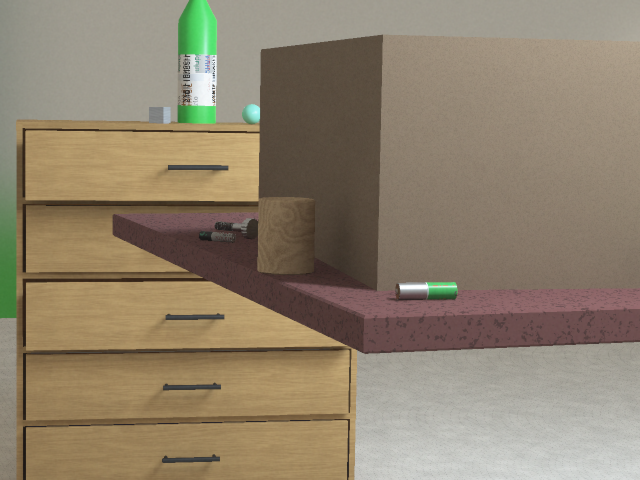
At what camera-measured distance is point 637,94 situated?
1.348 metres

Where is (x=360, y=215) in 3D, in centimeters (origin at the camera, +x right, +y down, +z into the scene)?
(3.7, -2.2, 137.3)

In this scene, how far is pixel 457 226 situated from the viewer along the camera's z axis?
1325mm

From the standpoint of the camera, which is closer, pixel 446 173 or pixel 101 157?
pixel 446 173

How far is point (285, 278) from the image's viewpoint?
4.555ft

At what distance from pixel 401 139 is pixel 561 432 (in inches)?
115.68

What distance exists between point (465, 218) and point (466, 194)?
0.021 m

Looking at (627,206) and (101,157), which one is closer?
(627,206)

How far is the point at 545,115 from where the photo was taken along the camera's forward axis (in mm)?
1331

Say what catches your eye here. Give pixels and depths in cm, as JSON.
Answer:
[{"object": "battery", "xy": [426, 291], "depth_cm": 125.7}]

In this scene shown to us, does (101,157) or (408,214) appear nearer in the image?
(408,214)

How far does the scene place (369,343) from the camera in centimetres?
117.2

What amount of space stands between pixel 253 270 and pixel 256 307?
191.5 centimetres

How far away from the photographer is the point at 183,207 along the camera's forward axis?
3350 millimetres

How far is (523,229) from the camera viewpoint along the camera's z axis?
4.389 ft

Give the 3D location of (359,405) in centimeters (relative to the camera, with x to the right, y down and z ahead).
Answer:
(11.5, 48.2, 442.2)

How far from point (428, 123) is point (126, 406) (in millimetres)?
2178

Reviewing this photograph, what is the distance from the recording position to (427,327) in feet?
3.894
